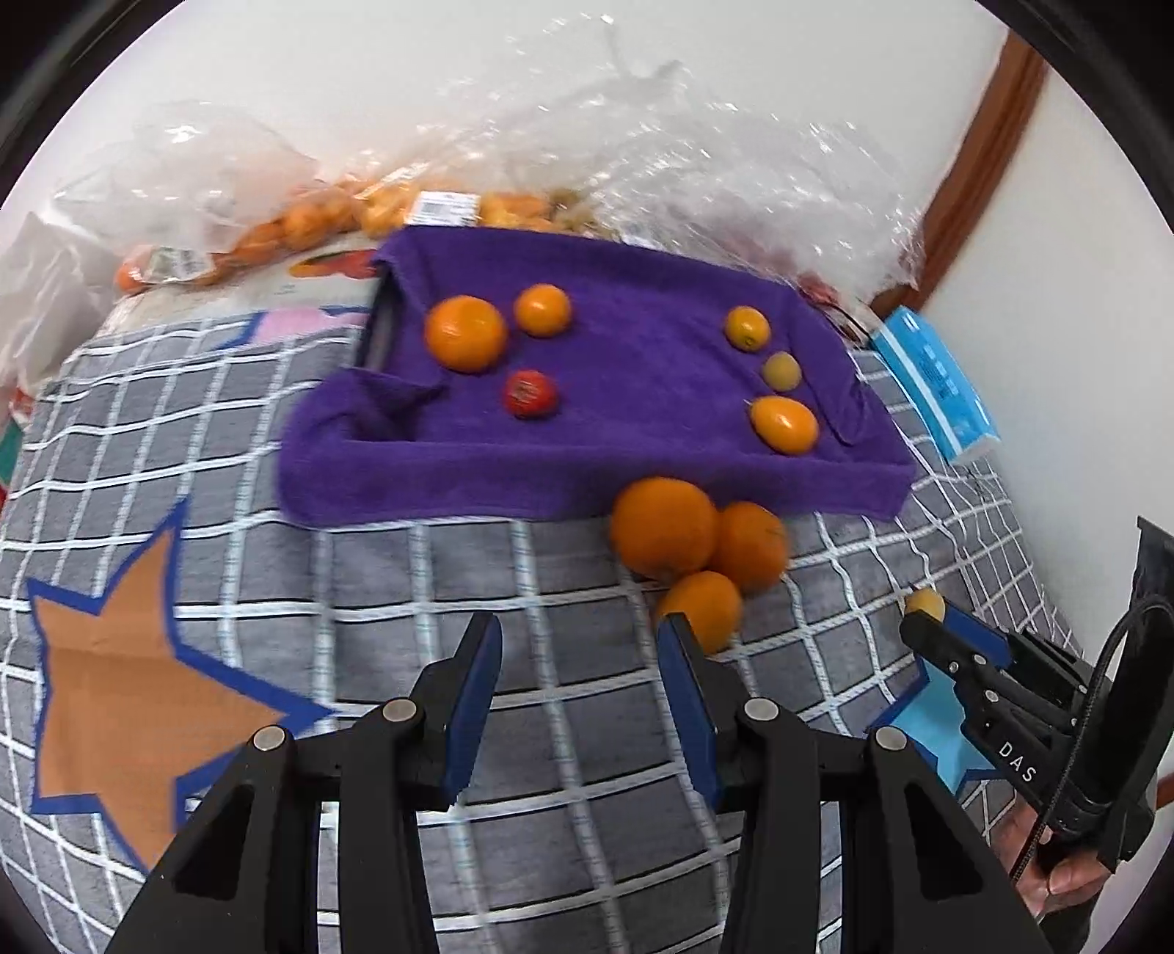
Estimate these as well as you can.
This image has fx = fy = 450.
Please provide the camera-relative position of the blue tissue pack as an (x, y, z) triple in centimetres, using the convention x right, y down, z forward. [34.6, -7.0, 29.4]
